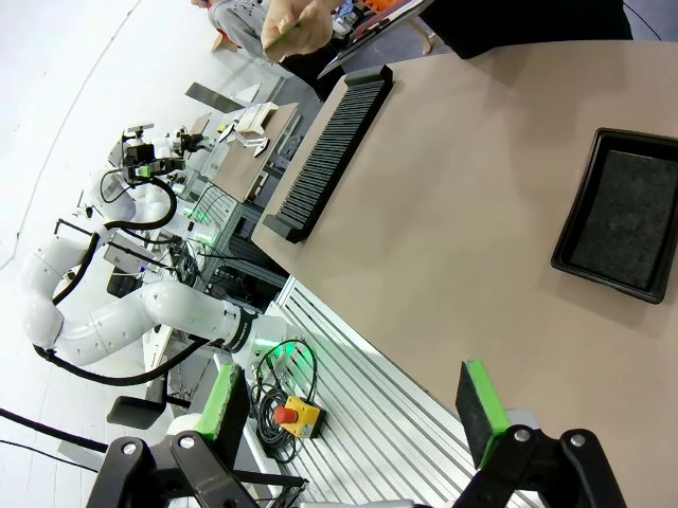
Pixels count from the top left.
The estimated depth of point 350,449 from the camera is 71 centimetres.
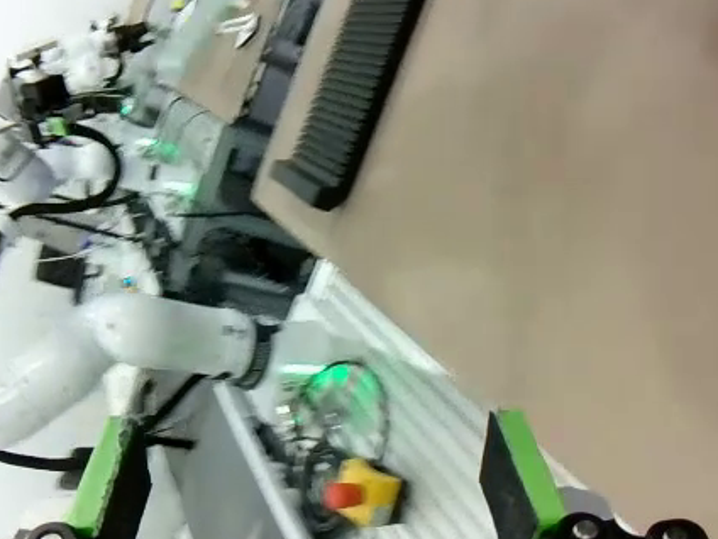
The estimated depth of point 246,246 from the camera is 260 centimetres.
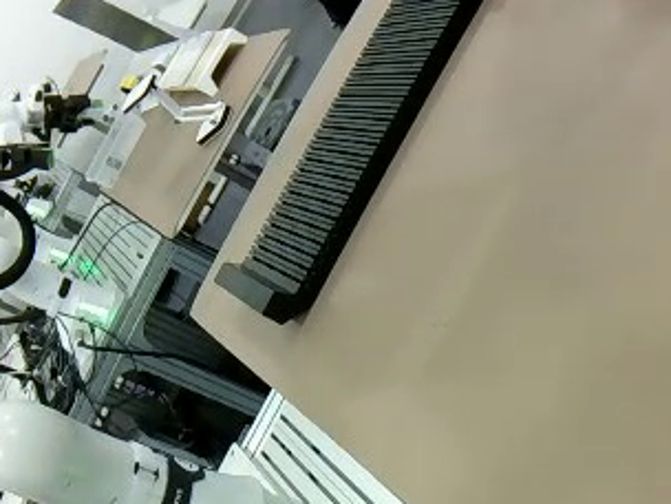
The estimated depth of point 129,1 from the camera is 461 centimetres.
